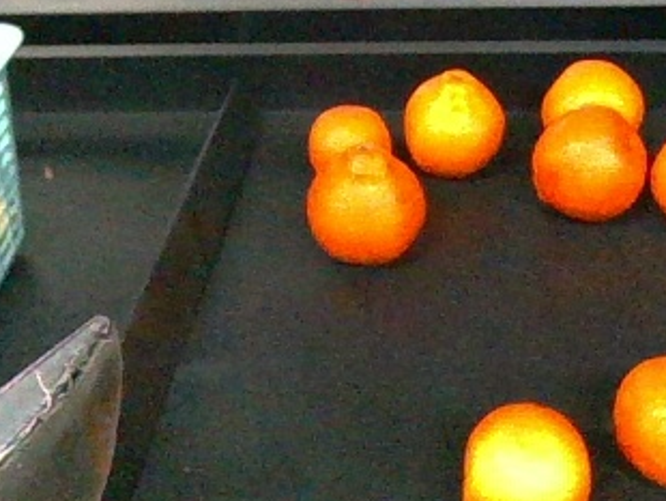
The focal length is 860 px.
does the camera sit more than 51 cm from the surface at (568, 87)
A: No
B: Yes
B
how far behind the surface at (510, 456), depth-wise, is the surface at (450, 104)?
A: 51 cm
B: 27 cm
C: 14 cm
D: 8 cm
B
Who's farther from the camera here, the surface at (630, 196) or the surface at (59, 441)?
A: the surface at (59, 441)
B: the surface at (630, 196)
B
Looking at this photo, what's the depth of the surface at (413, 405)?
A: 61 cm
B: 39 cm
A
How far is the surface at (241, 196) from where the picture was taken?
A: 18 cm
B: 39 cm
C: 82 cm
C
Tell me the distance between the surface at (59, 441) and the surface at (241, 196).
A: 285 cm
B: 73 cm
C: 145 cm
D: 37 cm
B
